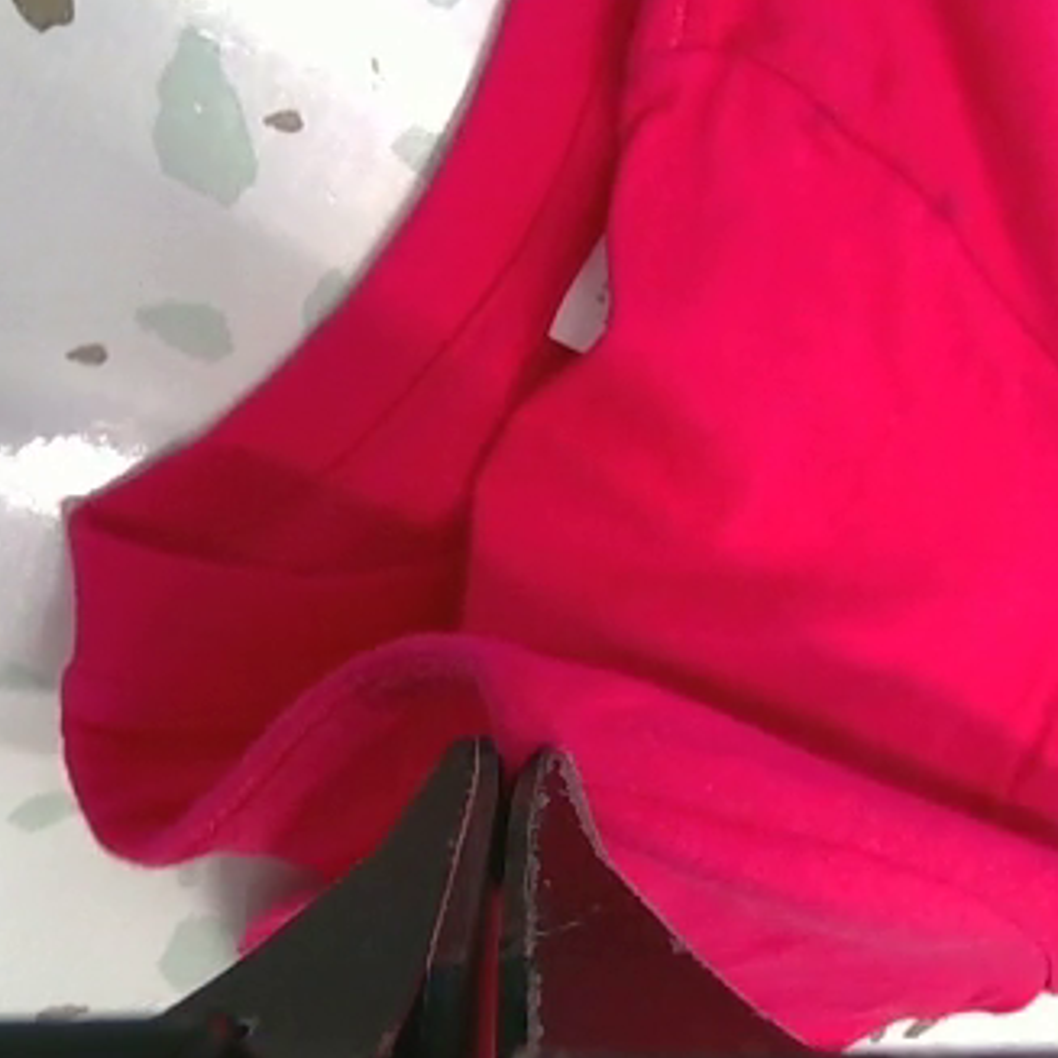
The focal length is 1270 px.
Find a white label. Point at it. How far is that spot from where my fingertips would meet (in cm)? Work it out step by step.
Where the fingertips would meet: at (507, 765), depth ≈ 14.8 cm
White label: at (580, 318), depth ≈ 20.4 cm
Ahead = object depth - fingertip depth = 20.4 - 14.8 = 5.6 cm
Right of the fingertips ≈ 0.9 cm
Down from the fingertips ≈ -6.3 cm
Distance = sqrt(ahead^2 + right^2 + down^2) = sqrt(5.6^2 + 0.9^2 + (-6.3)^2) = 8.5 cm
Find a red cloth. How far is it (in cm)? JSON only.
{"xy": [1033, 564], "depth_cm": 27.9}
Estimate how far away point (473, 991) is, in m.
0.081
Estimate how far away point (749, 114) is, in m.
0.195
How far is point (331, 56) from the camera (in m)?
0.171
